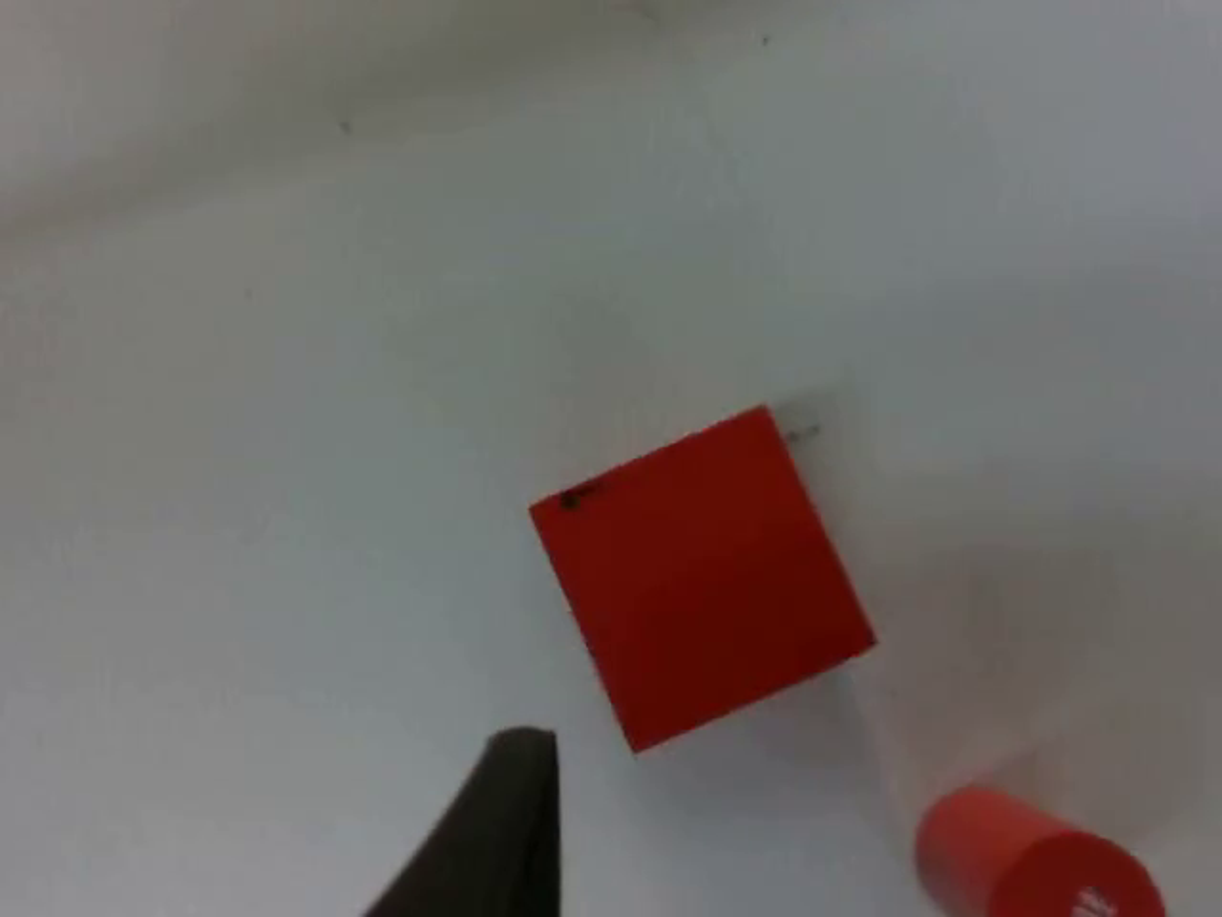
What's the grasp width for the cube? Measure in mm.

50 millimeters

